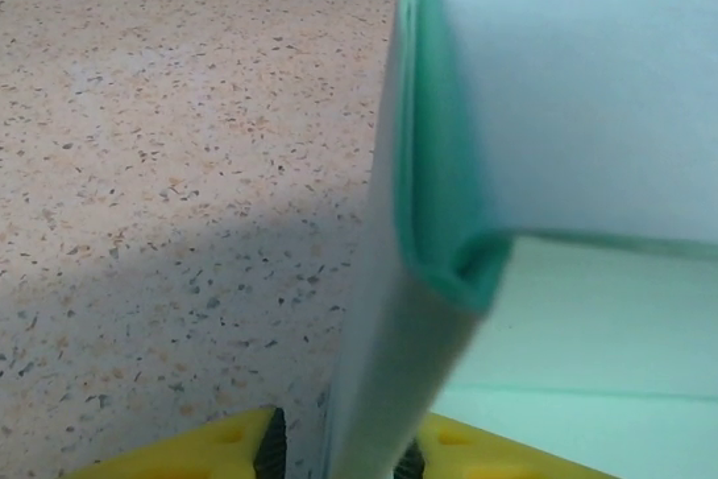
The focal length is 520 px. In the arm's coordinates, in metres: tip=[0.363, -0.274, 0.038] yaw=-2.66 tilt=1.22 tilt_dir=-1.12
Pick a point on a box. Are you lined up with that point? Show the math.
Box: at (390, 367)
Going straight down, the gripper lands at: (338, 437)
Gap right in the picture ~ 0.002 m
Gap up in the picture ~ -0.009 m (measured in the arm's xy plane; from this camera angle, the point appears above the landing spot)
Picture right, in the arm's axes = (cos(yaw), sin(yaw)) = (cos(-2.66), sin(-2.66)) = (-0.886, -0.463)
Picture up, in the arm's axes = (-sin(yaw), cos(yaw)) = (0.463, -0.886)
Move = gap right * picture right + gap up * picture up = 0.002 * (-0.886, -0.463) + (-0.009) * (0.463, -0.886) = (-0.006, 0.007) m
Goal = tip + move = (0.363, -0.274) + (-0.006, 0.007) = (0.357, -0.267) m
Distance to move = sqrt((-0.006)**2 + 0.007**2) = 0.009 m
Lined up (within 0.02 m)? 0.009 < 0.02, so yes
